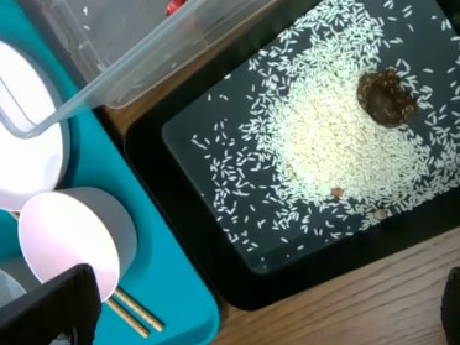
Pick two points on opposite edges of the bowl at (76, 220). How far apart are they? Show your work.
Physical span ≈ 11.9 cm
Edge pixels: (20, 221), (135, 254)
Span in the image = sqrt((135 - 20)^2 + (254 - 221)^2) = 120 px
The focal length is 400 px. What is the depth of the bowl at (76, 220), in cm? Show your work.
Distance = focal length * physical span / span in the image = 400 * 11.9 / 120 = 39.7 cm
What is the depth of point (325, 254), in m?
0.337
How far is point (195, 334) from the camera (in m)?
0.409
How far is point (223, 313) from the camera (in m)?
0.401
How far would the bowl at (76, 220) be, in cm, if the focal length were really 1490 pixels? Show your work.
Distance = focal length * physical span / span in the image = 1490 * 11.9 / 120 = 147.8 cm
